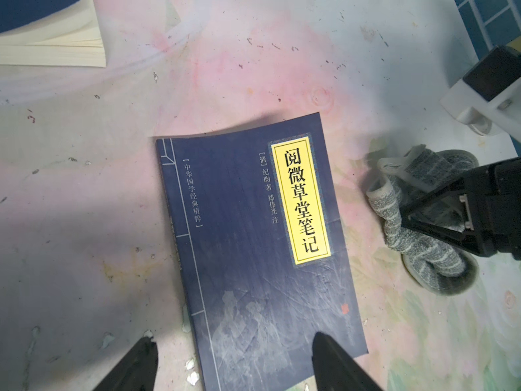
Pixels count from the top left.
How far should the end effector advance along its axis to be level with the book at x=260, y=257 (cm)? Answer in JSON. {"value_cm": 7.3}
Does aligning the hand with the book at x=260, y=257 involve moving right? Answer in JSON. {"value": true}
